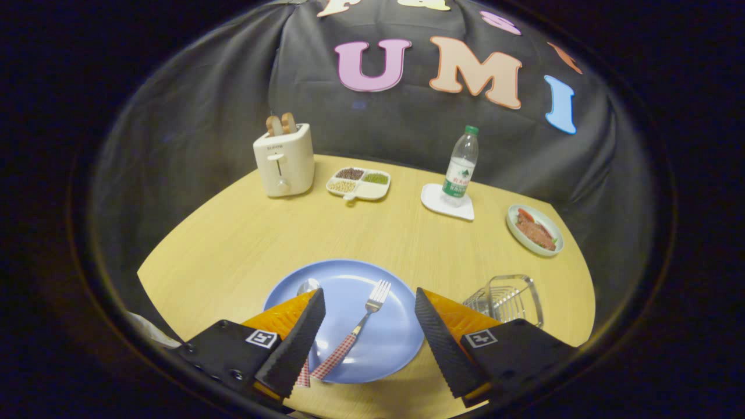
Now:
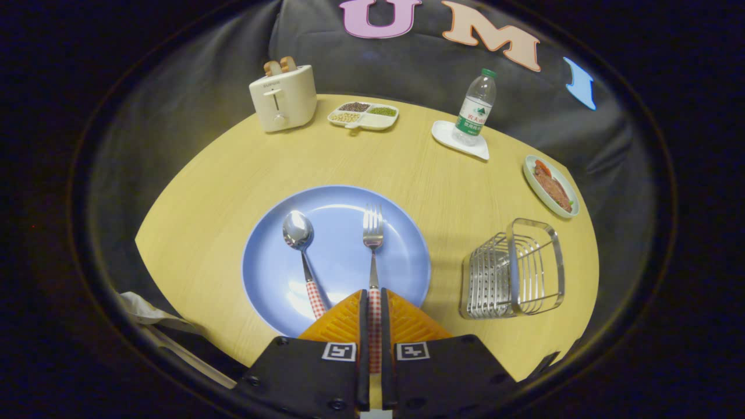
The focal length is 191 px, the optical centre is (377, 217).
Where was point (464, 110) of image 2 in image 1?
[450, 174]
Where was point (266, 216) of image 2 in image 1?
[279, 286]
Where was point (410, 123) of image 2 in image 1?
[401, 190]
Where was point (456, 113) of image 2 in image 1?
[443, 174]
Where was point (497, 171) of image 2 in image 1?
[482, 228]
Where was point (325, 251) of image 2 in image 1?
[334, 316]
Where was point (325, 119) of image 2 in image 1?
[324, 186]
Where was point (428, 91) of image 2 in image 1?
[416, 152]
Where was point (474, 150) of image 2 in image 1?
[460, 211]
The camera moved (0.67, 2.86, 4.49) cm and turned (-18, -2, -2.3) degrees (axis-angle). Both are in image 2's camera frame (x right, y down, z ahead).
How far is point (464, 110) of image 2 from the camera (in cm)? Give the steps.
Match in image 1: (450, 174)
Lens distortion: too large to triangulate
Depth by eye ~ 30.5 cm
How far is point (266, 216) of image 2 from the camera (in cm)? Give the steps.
Match in image 1: (279, 286)
Lens distortion: too large to triangulate
Depth by eye ~ 21.0 cm
